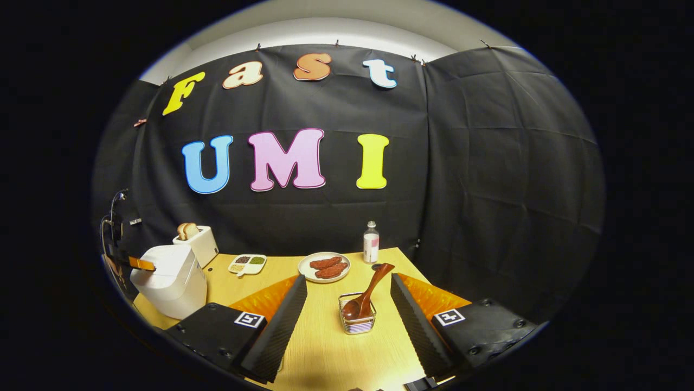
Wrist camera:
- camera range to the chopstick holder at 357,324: 11.1 inches
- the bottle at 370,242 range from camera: 25.4 inches
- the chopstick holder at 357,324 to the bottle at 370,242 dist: 15.3 inches
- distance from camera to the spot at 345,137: 31.2 inches
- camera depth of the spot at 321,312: 15.2 inches
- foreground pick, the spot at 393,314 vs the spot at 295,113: The spot at 393,314
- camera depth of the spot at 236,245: 28.6 inches
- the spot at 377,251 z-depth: 26.0 inches
